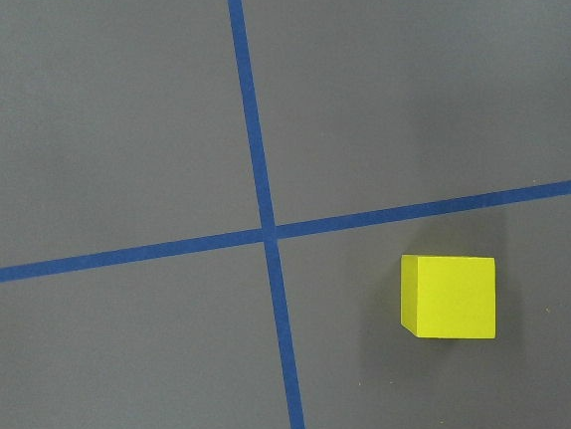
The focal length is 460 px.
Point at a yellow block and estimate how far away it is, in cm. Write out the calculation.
Position in the image: (448, 292)
Endpoints: (401, 296), (494, 296)
Size in the image = 494 − 401 = 93 px
Physical size ≈ 6.2 cm
Distance from the camera = focal length × physical size / size in the image = 460 × 6.2 / 93 = 30.7 cm
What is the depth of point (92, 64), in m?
0.33
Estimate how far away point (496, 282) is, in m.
0.34
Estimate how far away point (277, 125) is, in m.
0.34
